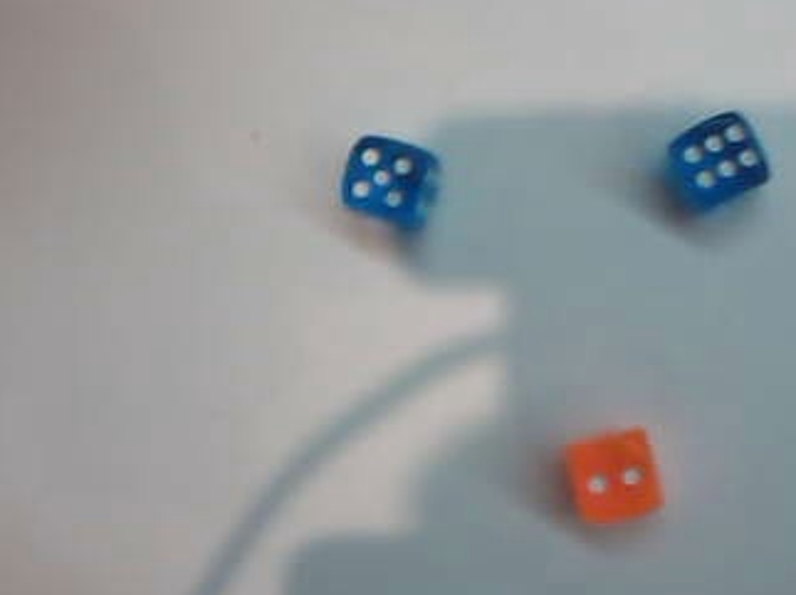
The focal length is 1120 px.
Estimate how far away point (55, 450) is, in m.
0.175
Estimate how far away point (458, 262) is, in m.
0.172
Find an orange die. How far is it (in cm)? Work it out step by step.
Location: (614, 477)
Edges: (600, 432), (622, 521)
Apparent size = sqrt((622 - 600)**2 + (521 - 432)**2) = 92 px
Physical size ~ 1.3 cm
Distance from the camera = focal length * physical size / apparent size = 1120 * 1.3 / 92 = 15.8 cm
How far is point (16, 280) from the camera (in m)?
0.176
